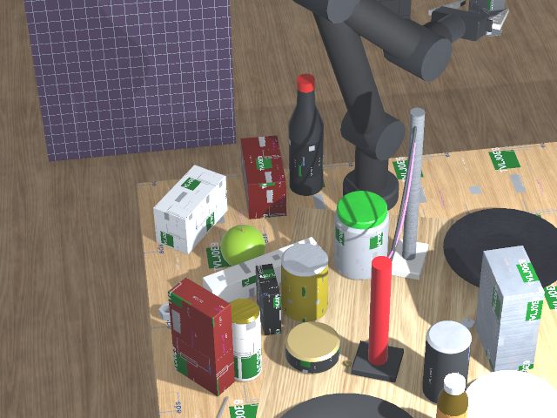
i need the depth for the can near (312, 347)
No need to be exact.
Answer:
approx. 2.2 metres
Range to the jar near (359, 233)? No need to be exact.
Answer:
approx. 2.3 metres
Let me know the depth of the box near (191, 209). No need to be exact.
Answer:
approx. 2.4 metres
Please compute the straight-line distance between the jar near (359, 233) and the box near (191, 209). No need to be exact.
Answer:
approx. 0.3 metres
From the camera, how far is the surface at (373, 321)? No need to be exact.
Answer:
approx. 2.1 metres
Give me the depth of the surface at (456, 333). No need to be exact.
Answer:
approx. 2.1 metres
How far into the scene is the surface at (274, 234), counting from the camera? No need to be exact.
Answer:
approx. 2.5 metres
